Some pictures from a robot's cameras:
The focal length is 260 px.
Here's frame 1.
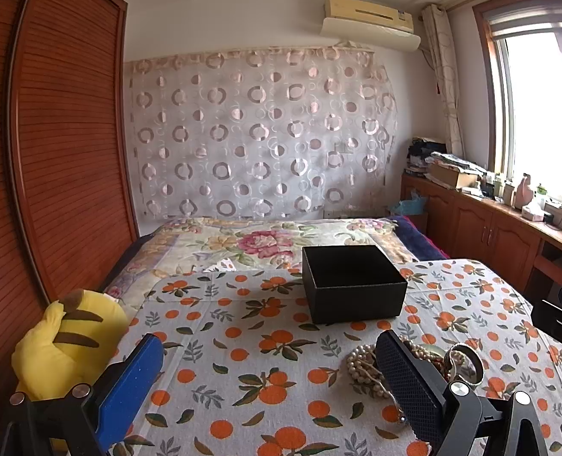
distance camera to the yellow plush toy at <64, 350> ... 32.5 cm
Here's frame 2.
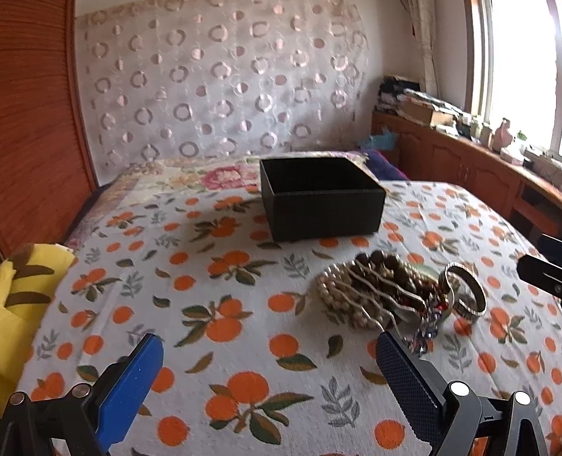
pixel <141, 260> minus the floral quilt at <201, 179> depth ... -92.8 cm
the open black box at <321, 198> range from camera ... 26.5 cm
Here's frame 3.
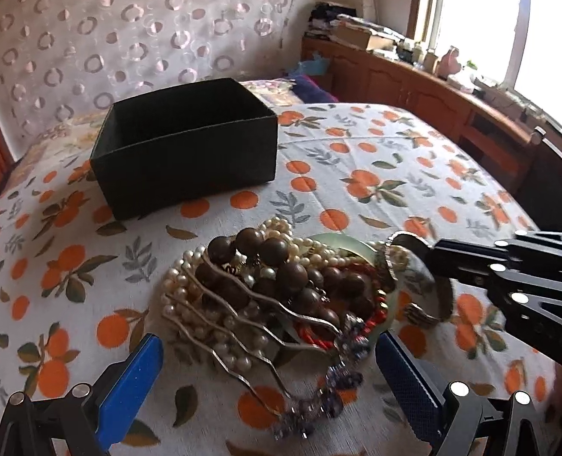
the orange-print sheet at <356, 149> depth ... 26.2 cm
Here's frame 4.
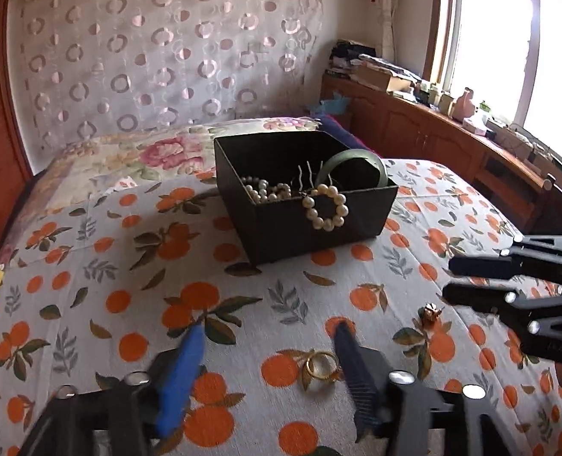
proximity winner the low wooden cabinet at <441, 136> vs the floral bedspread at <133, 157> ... the floral bedspread
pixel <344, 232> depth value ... 21.5 cm
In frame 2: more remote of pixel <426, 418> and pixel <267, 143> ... pixel <267, 143>
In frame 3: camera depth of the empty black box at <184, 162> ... 16.2 cm
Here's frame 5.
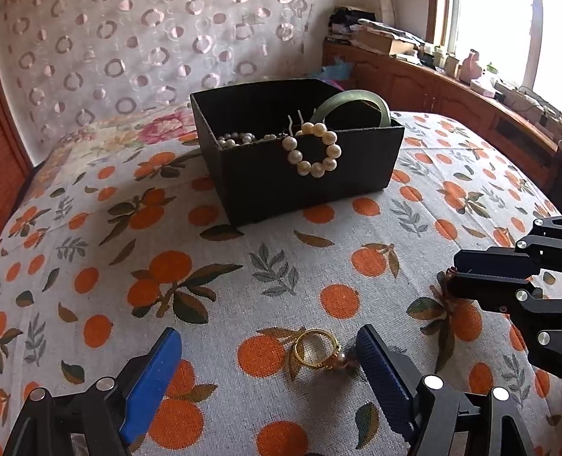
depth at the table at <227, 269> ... 14.5 cm
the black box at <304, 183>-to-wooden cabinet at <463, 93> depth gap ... 81.0 cm
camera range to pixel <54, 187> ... 21.8 cm
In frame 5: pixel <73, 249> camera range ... 15.5 cm
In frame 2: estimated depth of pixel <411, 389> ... 7.0 cm
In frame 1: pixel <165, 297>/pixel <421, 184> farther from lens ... pixel <421, 184>
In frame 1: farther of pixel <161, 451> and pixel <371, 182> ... pixel <371, 182>
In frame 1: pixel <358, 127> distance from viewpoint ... 209.2 cm
